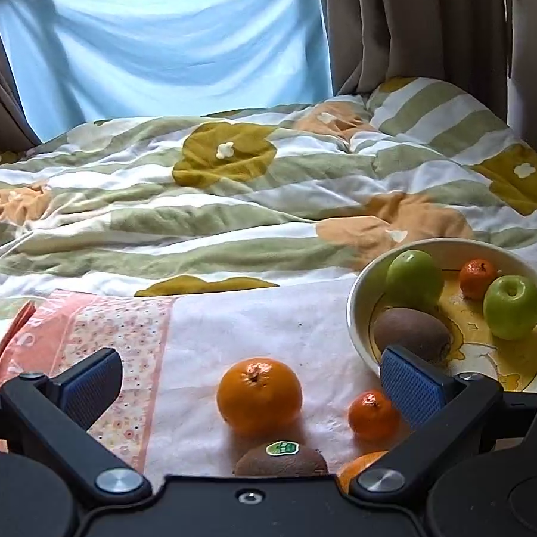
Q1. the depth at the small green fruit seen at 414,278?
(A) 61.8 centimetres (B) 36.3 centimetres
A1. B

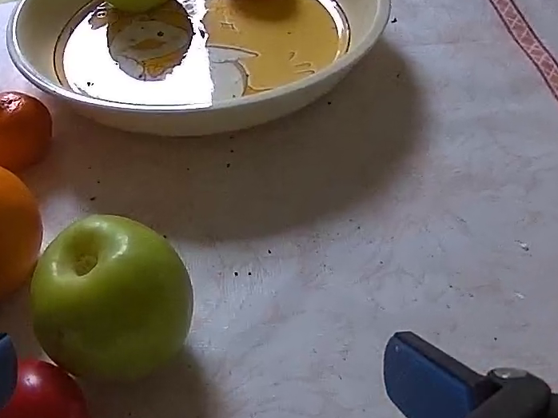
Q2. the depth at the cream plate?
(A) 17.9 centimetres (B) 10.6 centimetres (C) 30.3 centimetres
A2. C

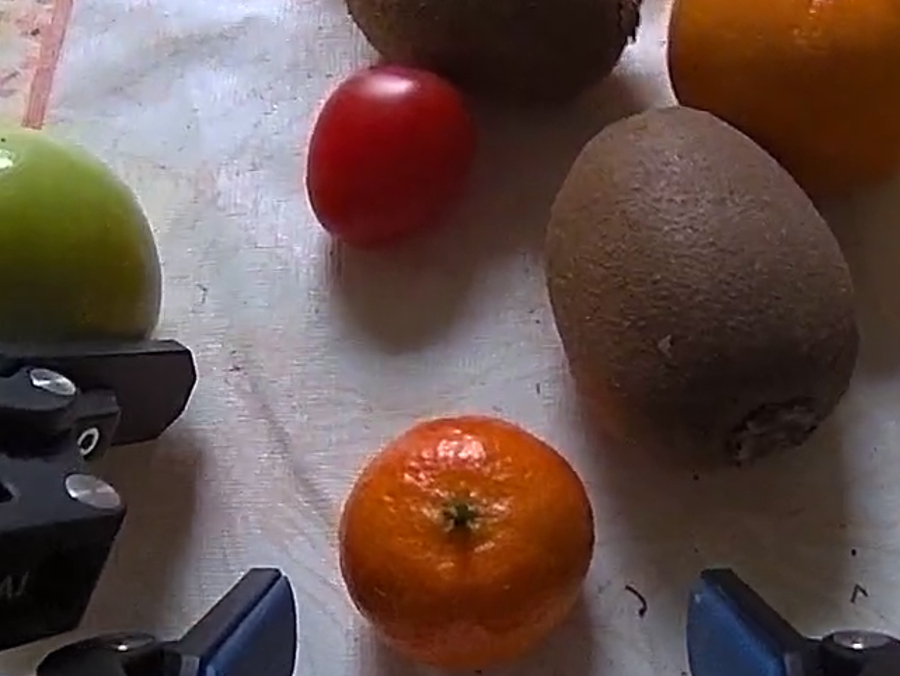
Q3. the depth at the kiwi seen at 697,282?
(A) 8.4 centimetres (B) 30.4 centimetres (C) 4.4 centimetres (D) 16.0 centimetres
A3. D

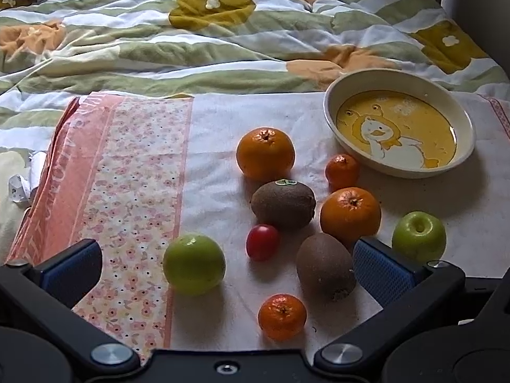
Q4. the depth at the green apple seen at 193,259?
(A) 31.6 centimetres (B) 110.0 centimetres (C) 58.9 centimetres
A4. A

